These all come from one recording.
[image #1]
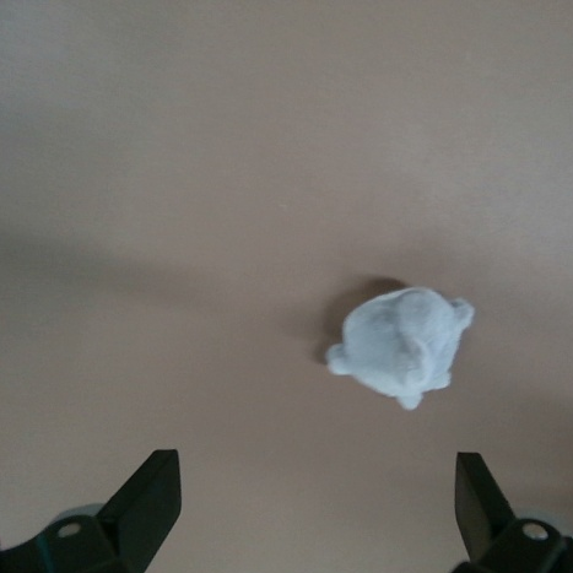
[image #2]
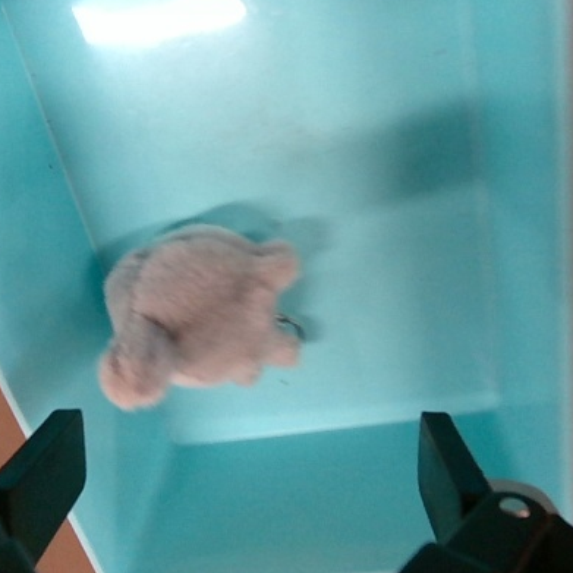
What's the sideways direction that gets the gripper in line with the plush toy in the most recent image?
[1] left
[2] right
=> [1]
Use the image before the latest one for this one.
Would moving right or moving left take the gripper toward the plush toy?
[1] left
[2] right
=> [2]
